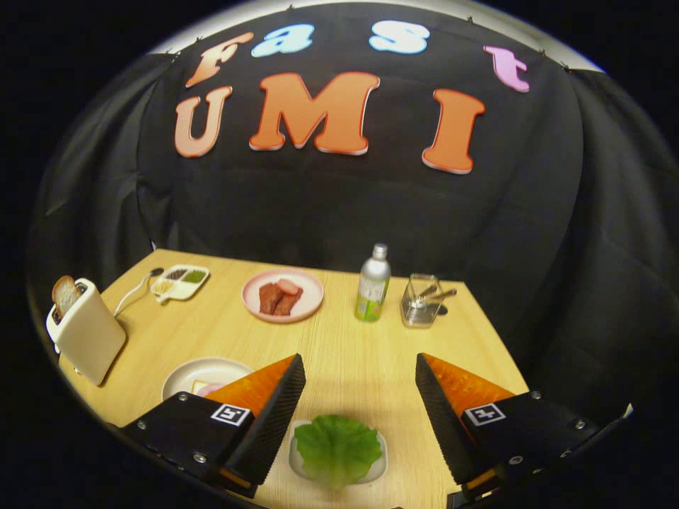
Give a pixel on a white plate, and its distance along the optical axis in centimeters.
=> column 198, row 373, 29 cm
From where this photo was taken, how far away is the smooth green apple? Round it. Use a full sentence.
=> There isn't a smooth green apple in this view.
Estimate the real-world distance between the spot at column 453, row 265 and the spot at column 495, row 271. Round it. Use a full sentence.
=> distance from the spot at column 453, row 265 to the spot at column 495, row 271 is roughly 17 cm
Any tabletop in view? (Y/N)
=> Y
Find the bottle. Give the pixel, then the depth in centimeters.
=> column 373, row 284, 44 cm
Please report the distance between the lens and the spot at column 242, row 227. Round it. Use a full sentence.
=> Looking through the camera, the spot at column 242, row 227 is about 76 cm away.
